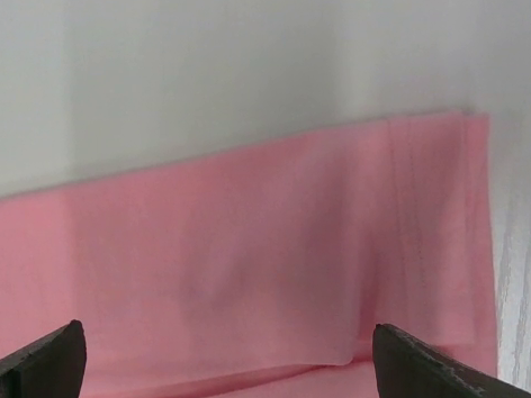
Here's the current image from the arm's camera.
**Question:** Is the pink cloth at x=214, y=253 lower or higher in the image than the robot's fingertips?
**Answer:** Higher

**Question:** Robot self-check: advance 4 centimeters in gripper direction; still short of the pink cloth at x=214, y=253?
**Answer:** Yes

